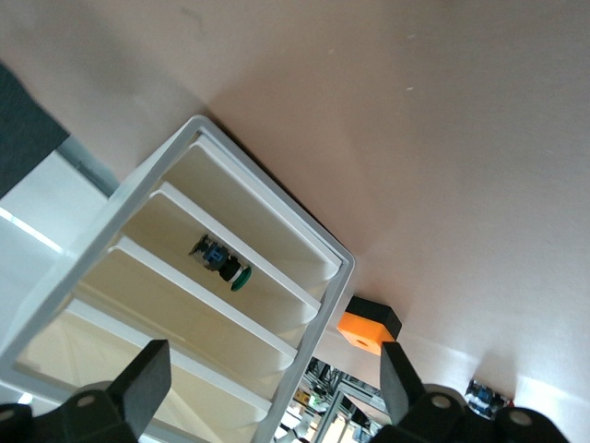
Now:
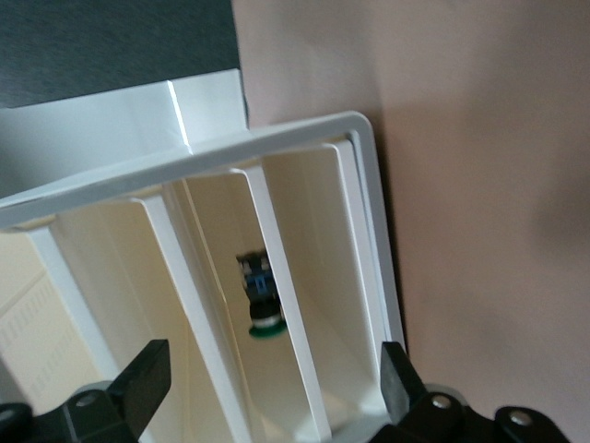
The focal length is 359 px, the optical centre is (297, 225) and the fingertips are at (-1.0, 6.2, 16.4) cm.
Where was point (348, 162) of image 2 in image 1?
[211, 146]
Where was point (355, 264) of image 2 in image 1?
[264, 205]
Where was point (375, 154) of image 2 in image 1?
[221, 131]
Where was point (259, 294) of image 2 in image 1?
[220, 262]
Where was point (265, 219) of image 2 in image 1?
[191, 209]
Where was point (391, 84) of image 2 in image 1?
[200, 89]
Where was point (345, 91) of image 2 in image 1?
[177, 109]
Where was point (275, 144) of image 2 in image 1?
[161, 166]
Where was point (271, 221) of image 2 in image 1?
[195, 207]
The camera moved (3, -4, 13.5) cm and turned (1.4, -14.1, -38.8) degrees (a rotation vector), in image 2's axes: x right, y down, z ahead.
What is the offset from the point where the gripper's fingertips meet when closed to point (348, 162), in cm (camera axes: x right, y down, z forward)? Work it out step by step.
Match in image 1: (211, 146)
Lens distortion: small, but the shift is too small to rely on once the turn is undone
Depth by eye ~ 25.7 cm
Right of the camera = (x - centre x) * depth / focal length = (348 - 297) * 25.7 / 359 = 3.7 cm
Down from the camera = (y - centre y) * depth / focal length = (162 - 225) * 25.7 / 359 = -4.5 cm
From the fingertips = (right, down, depth) - fingertips = (3.7, -4.5, 25.7) - (-1.0, 6.2, 16.4) = (4.7, -10.7, 9.3) cm
Would closing now pinch that exact spot? no
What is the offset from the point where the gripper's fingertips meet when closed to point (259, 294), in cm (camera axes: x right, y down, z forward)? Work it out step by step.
Match in image 1: (220, 262)
Lens distortion: small
Without the rotation = (220, 262) rotated by (-1.4, 14.1, 38.8) degrees = (294, 243)
Parallax in y = 243 - 294 = -51 px
Pixels from centre = 243 - 225 = 18 px
Depth = (focal length * move down - pixels from centre * move ahead) / parallax = (359 * (-4) - 18 * 13.5) / (-51) = (-1436 - 243) / (-51) = -1679 / (-51) = 32.9 cm
Right of the camera = (x - centre x) * depth / focal length = (259 - 297) * 32.9 / 359 = -3.5 cm
Down from the camera = (y - centre y) * depth / focal length = (294 - 225) * 32.9 / 359 = 6.3 cm
From the fingertips = (right, down, depth) - fingertips = (-3.5, 6.3, 32.9) - (-1.0, 6.2, 16.4) = (-2.5, 0.1, 16.5) cm
Would closing now pinch that exact spot? no
